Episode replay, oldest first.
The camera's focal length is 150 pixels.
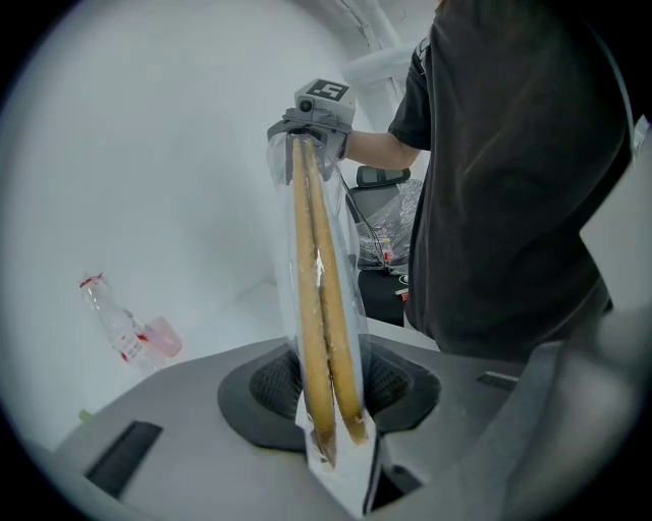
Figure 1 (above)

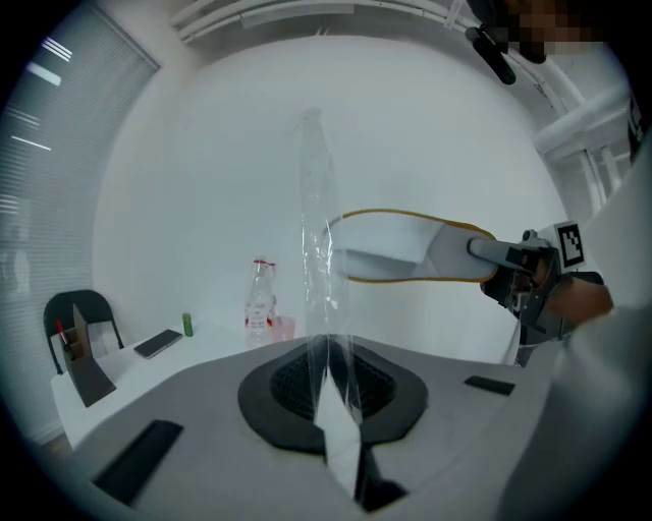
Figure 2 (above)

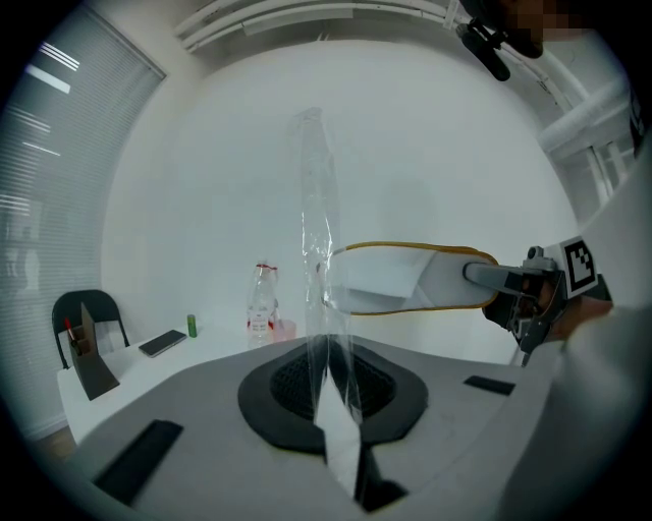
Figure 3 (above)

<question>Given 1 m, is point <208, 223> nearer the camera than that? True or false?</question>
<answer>true</answer>
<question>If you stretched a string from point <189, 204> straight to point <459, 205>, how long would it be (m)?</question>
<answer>1.098 m</answer>
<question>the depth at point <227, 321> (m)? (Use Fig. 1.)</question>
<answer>0.383 m</answer>
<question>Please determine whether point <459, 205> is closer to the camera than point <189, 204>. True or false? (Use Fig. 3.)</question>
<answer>true</answer>
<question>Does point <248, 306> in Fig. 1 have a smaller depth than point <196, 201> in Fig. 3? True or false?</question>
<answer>true</answer>
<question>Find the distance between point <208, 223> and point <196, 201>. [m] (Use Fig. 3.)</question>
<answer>0.148 m</answer>
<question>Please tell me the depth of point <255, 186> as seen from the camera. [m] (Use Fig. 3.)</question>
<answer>0.510 m</answer>
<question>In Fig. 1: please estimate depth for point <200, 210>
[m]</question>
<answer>0.357 m</answer>
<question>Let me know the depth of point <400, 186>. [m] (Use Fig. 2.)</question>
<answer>0.453 m</answer>
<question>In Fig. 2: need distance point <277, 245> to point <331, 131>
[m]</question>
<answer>0.454 m</answer>
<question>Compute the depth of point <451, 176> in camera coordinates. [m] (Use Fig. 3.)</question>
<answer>0.426 m</answer>
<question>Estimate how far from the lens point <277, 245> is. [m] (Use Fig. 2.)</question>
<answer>0.487 m</answer>
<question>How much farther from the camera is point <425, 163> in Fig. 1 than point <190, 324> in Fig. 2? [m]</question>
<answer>0.706 m</answer>
